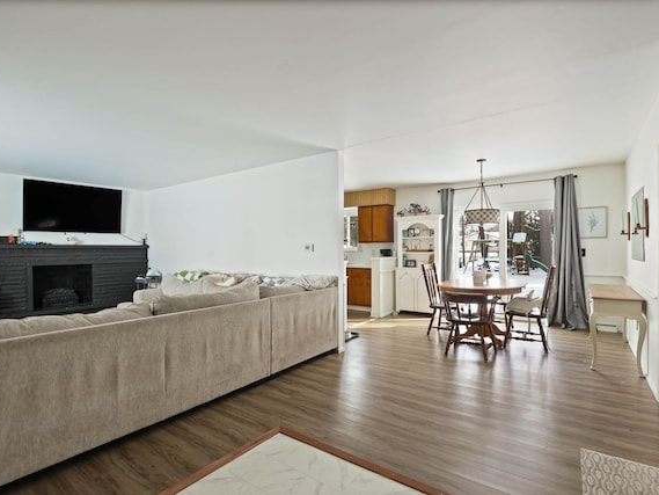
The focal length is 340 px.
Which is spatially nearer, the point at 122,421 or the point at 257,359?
the point at 122,421

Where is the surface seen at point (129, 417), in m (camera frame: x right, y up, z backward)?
(-1.28, -1.09, -2.22)

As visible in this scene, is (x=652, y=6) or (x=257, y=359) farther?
(x=257, y=359)

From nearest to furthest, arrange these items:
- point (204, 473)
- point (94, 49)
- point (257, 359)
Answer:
point (204, 473)
point (94, 49)
point (257, 359)

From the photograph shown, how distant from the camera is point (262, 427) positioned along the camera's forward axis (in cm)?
239

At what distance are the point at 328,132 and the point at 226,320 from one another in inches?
84.1

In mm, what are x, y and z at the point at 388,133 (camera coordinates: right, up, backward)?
(644, 1229, -3711)

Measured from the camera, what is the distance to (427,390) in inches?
117

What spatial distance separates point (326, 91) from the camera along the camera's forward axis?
267 cm

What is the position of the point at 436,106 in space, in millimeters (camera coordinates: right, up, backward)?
(930, 1229, -2974)

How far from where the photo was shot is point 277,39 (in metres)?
1.99

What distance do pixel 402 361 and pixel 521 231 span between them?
3652 mm

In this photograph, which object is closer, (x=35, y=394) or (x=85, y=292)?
(x=35, y=394)

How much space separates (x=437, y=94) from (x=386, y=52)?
2.62 ft

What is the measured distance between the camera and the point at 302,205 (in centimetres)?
464

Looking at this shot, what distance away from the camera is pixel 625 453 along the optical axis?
6.59 ft

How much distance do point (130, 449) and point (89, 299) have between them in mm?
5298

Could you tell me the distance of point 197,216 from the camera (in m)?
6.22

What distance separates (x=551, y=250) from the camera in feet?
18.2

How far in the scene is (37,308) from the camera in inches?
227

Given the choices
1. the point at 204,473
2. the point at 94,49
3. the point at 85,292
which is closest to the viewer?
the point at 204,473

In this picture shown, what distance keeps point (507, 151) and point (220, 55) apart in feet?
12.1

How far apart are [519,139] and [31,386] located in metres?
4.70
